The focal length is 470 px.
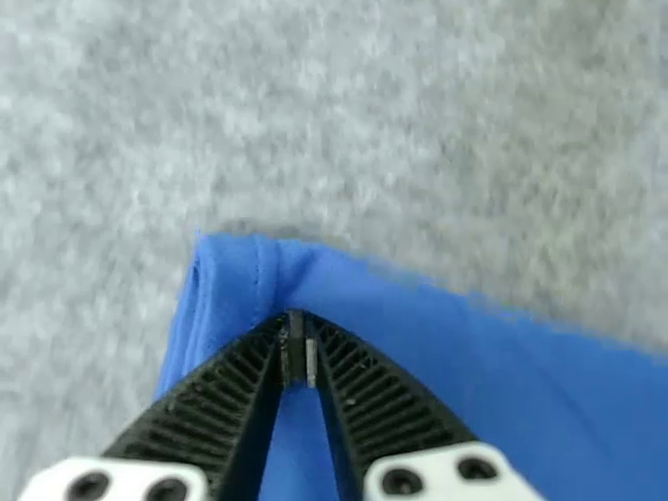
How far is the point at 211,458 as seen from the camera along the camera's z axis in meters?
0.079

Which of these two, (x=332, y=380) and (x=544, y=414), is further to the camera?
(x=544, y=414)

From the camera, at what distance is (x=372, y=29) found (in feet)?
0.425

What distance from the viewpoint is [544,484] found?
14.2cm

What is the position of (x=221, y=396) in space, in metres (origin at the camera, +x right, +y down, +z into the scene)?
(-0.020, 0.030, 0.093)

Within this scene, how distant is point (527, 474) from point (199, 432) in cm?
10.6

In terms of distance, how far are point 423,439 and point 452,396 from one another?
0.198 ft

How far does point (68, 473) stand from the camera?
7.2 cm

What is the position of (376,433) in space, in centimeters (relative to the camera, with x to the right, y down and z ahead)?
(1.0, 3.4, 8.5)

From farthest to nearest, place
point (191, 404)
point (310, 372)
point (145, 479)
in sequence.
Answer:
point (310, 372), point (191, 404), point (145, 479)

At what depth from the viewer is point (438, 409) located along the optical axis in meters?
0.089

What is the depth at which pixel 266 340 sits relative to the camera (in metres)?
0.116

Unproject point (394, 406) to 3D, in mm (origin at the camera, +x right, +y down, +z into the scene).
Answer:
(14, 31, 90)

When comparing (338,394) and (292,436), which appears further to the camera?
(292,436)

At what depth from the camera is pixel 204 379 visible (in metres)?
0.099

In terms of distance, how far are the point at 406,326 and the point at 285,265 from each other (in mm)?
39

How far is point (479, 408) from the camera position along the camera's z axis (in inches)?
5.47

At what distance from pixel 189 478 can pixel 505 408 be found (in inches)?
3.98

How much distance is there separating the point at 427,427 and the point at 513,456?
0.072m

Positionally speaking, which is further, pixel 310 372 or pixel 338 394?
pixel 310 372

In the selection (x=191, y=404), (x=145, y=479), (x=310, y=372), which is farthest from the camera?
(x=310, y=372)

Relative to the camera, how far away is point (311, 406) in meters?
0.132
